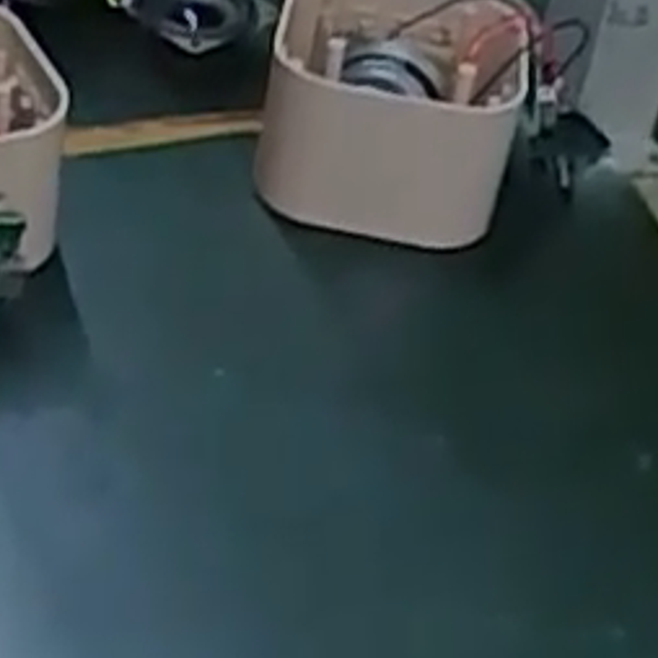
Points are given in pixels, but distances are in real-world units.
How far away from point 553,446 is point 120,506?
0.13m

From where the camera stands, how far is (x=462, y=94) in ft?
1.86

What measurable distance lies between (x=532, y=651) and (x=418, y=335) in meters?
0.13

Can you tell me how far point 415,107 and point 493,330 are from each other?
0.08 metres

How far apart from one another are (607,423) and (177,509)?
143 mm

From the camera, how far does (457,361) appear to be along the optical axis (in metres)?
0.55

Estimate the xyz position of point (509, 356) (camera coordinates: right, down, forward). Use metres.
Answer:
(0.059, 0.008, 0.554)

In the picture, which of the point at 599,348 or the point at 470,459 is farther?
the point at 599,348

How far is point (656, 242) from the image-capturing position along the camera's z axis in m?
0.61

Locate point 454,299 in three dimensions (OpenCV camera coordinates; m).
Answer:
(0.043, -0.011, 0.578)

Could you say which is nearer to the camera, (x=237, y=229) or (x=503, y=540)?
(x=503, y=540)

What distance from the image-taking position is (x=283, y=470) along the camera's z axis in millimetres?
494

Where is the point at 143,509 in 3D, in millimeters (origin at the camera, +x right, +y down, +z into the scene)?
(-53, 51, 481)

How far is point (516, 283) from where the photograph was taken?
1.950 ft

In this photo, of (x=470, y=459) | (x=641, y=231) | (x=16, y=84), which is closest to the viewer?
(x=470, y=459)

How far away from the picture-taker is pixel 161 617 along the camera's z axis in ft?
1.48

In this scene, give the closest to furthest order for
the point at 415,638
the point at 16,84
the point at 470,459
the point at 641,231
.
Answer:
1. the point at 415,638
2. the point at 470,459
3. the point at 16,84
4. the point at 641,231

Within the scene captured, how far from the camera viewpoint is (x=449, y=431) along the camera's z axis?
514 mm

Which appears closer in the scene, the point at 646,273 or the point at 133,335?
the point at 133,335

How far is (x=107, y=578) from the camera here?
0.46 m

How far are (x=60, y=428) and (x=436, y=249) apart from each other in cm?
15.8

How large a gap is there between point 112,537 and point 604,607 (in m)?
0.14

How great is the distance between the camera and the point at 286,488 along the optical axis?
1.605ft
